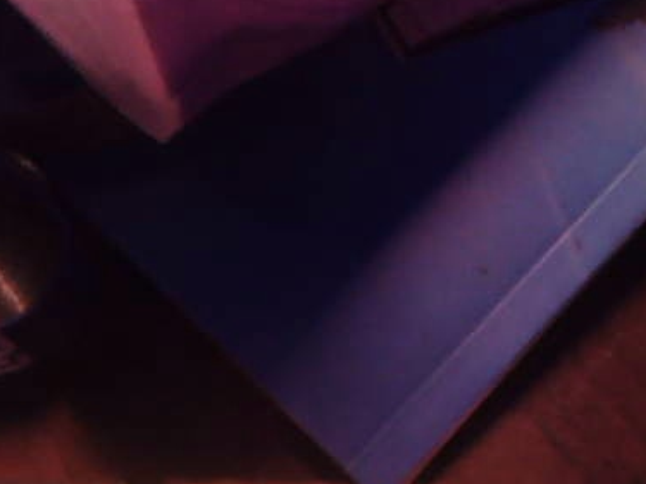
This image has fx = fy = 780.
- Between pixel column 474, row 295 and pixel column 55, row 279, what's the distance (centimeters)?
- Approximately 7.2cm.
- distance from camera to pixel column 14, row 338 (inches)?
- It's about 5.3in away.
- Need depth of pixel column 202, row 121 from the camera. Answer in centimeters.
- Roughly 14.8cm from the viewpoint.
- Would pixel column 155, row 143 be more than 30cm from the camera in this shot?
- No.
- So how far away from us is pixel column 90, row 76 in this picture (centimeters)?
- Depth: 13.6cm.
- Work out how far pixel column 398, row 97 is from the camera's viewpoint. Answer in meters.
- 0.144m, roughly.
